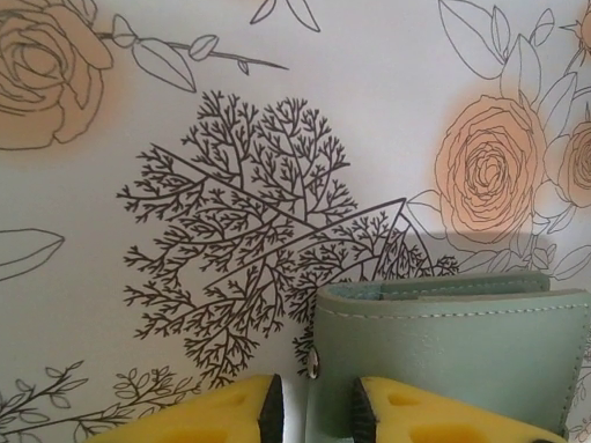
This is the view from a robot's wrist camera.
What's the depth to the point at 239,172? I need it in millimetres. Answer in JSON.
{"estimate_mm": 88}
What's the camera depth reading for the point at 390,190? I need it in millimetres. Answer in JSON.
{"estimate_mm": 104}
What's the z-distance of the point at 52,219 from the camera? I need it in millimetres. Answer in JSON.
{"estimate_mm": 76}
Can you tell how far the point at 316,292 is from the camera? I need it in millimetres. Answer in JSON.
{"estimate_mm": 99}
